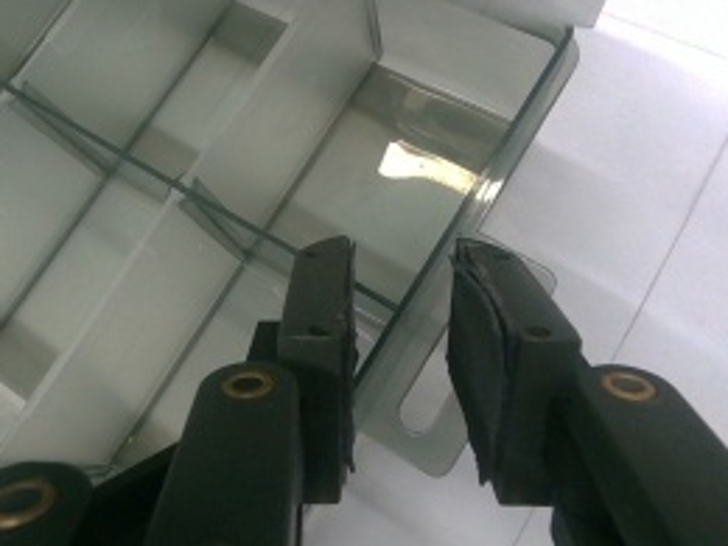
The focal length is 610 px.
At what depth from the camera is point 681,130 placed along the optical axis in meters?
0.148

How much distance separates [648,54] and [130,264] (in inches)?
5.27

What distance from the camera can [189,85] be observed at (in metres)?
0.167

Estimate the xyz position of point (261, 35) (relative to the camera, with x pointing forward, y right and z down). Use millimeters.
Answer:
(169, -29, -66)

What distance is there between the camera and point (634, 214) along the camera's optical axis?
144 millimetres

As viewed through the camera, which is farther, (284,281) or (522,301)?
(284,281)

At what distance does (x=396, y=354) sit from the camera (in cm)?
9.6

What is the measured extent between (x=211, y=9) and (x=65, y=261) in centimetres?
7.9

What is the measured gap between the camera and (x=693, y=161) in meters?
0.146

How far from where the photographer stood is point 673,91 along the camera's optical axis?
0.151 m

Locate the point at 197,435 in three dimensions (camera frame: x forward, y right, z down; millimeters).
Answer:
(62, -17, 17)

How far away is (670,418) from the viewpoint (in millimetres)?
65

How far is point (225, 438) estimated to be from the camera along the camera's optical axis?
62mm

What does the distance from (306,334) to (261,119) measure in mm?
67

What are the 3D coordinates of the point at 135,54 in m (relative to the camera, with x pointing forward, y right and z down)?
(0.150, -0.057, -0.054)

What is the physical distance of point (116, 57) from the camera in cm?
14.5

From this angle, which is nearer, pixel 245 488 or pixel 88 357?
pixel 245 488

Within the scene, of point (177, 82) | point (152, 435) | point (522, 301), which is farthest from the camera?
point (177, 82)

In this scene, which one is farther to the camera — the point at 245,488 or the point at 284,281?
the point at 284,281

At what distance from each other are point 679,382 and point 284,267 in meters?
0.092

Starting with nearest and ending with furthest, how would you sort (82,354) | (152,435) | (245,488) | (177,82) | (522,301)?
(245,488) → (522,301) → (82,354) → (152,435) → (177,82)

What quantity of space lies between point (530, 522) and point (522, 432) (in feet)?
0.207

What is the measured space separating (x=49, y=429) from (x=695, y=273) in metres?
0.141
